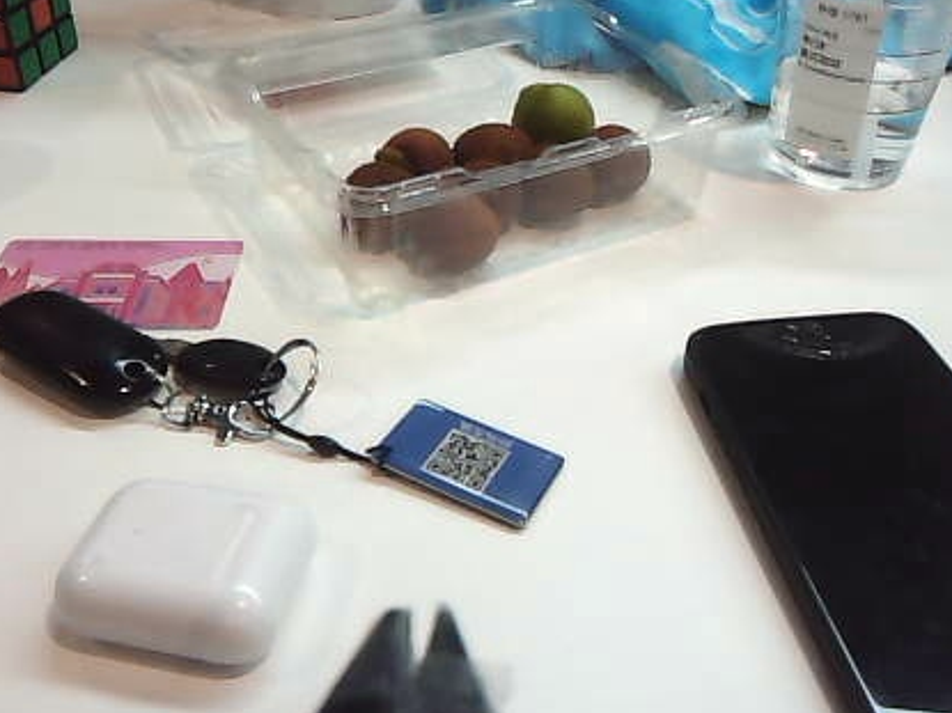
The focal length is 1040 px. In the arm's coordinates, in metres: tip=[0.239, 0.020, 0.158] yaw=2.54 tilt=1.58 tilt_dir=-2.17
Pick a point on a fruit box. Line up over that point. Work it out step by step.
Fruit box: at (308, 106)
Going straight down, the gripper lands: below the image
Error right in the image ≈ -0.091 m
Error up in the image ≈ 0.392 m
Image right, in the arm's axes = (cos(yaw), sin(yaw)) = (cos(2.54), sin(2.54)) = (-0.824, 0.566)
Image up, in the arm's axes = (-sin(yaw), cos(yaw)) = (-0.566, -0.824)
Move = error right · image right + error up · image up = -0.091 · (-0.824, 0.566) + 0.392 · (-0.566, -0.824) = (-0.147, -0.375) m
New position = tip + move = (0.239, 0.020) + (-0.147, -0.375) = (0.092, -0.355) m
Length of the move = √((-0.147)² + (-0.375)²) = 0.403 m
Lined up before the move (within 0.02 m)? 0.403 ≥ 0.02, so no
